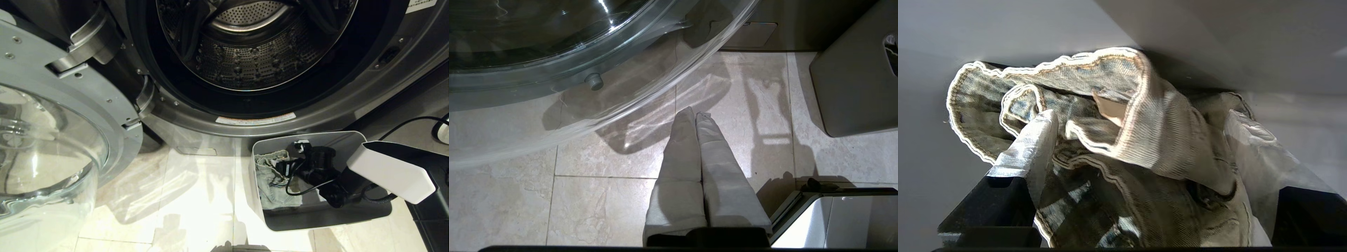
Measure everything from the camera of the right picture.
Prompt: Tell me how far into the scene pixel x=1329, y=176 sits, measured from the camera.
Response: Along the camera's viewing axis, pixel x=1329, y=176 is 20.6 cm out.

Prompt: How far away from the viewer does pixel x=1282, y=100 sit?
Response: Looking through the camera, pixel x=1282, y=100 is about 19.9 cm away.

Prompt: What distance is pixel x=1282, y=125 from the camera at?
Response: In this image, the depth of pixel x=1282, y=125 is roughly 21.1 cm.

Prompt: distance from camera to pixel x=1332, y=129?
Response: From the lens, pixel x=1332, y=129 is about 19.9 cm away.

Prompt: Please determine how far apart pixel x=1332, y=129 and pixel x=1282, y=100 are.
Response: Going straight from pixel x=1332, y=129 to pixel x=1282, y=100 covers 5.1 cm.

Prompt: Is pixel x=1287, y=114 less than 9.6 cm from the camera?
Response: No.

